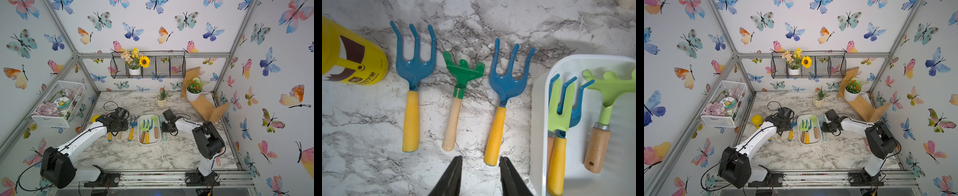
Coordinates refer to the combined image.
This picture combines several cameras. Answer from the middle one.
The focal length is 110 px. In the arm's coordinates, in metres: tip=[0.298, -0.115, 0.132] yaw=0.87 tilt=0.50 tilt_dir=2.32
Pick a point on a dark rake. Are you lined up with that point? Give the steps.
Dark rake: pixel (462, 72)
Going straight down, the gripper lands at: (476, 128)
Offset right in the picture ≈ -0.025 m
Offset up in the picture ≈ 0.101 m
Picture right, in the arm's axes = (cos(yaw), sin(yaw)) = (cos(0.87), sin(0.87)) = (0.645, 0.764)
Picture up, in the arm's axes = (-sin(yaw), cos(yaw)) = (-0.764, 0.645)
Move = offset right * picture right + offset up * picture up = -0.025 * (0.645, 0.764) + 0.101 * (-0.764, 0.645) = (-0.093, 0.046) m
New position = tip + move = (0.298, -0.115) + (-0.093, 0.046) = (0.205, -0.069) m
Length of the move = sqrt((-0.093)^2 + 0.046^2) = 0.104 m
Lined up (within 0.02 m)? 0.104 >= 0.02, so no
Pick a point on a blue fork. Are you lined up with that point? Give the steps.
Blue fork: pixel (506, 81)
Going straight down, the gripper lands at: (476, 128)
Offset right in the picture ≈ 0.059 m
Offset up in the picture ≈ 0.087 m
Picture right, in the arm's axes = (cos(yaw), sin(yaw)) = (cos(0.87), sin(0.87)) = (0.645, 0.764)
Picture up, in the arm's axes = (-sin(yaw), cos(yaw)) = (-0.764, 0.645)
Move = offset right * picture right + offset up * picture up = 0.059 * (0.645, 0.764) + 0.087 * (-0.764, 0.645) = (-0.028, 0.101) m
New position = tip + move = (0.298, -0.115) + (-0.028, 0.101) = (0.270, -0.014) m
Length of the move = sqrt((-0.028)^2 + 0.101^2) = 0.105 m
Lined up (within 0.02 m)? 0.105 >= 0.02, so no
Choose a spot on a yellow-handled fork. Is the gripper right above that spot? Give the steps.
Yellow-handled fork: pixel (557, 161)
Going straight down, the gripper lands at: (476, 128)
Offset right in the picture ≈ 0.143 m
Offset up in the picture ≈ -0.050 m
Picture right, in the arm's axes = (cos(yaw), sin(yaw)) = (cos(0.87), sin(0.87)) = (0.645, 0.764)
Picture up, in the arm's axes = (-sin(yaw), cos(yaw)) = (-0.764, 0.645)
Move = offset right * picture right + offset up * picture up = 0.143 * (0.645, 0.764) + (-0.050) * (-0.764, 0.645) = (0.130, 0.077) m
New position = tip + move = (0.298, -0.115) + (0.130, 0.077) = (0.428, -0.038) m
Length of the move = sqrt(0.130^2 + 0.077^2) = 0.151 m
Lined up (within 0.02 m)? 0.151 >= 0.02, so no
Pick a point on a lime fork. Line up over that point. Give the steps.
Lime fork: pixel (559, 122)
Going straight down, the gripper lands at: (476, 128)
Offset right in the picture ≈ 0.152 m
Offset up in the picture ≈ 0.014 m
Picture right, in the arm's axes = (cos(yaw), sin(yaw)) = (cos(0.87), sin(0.87)) = (0.645, 0.764)
Picture up, in the arm's axes = (-sin(yaw), cos(yaw)) = (-0.764, 0.645)
Move = offset right * picture right + offset up * picture up = 0.152 * (0.645, 0.764) + 0.014 * (-0.764, 0.645) = (0.087, 0.125) m
New position = tip + move = (0.298, -0.115) + (0.087, 0.125) = (0.385, 0.010) m
Length of the move = sqrt(0.087^2 + 0.125^2) = 0.152 m
Lined up to begin with (within 0.02 m)? 0.152 >= 0.02, so no
